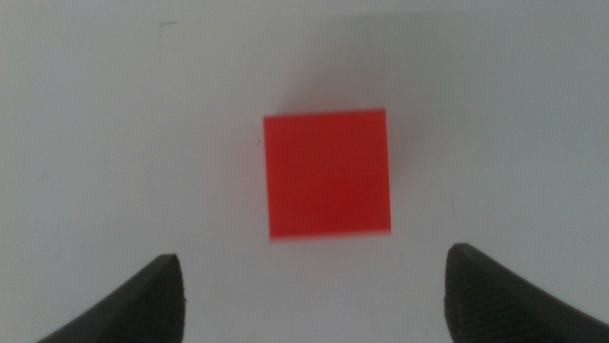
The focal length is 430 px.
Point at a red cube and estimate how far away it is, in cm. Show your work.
Pixel: (327, 173)
Opposite edges: (265, 178), (389, 170)
Span in pixels = √((389 − 265)² + (178 − 170)²) = 124 px
Physical span ≈ 4.9 cm
Depth = focal length × physical span ÷ span in pixels = 430 × 4.9 ÷ 124 = 17.0 cm
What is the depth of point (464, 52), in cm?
23.1
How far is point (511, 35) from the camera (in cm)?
23.1
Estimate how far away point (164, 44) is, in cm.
22.1
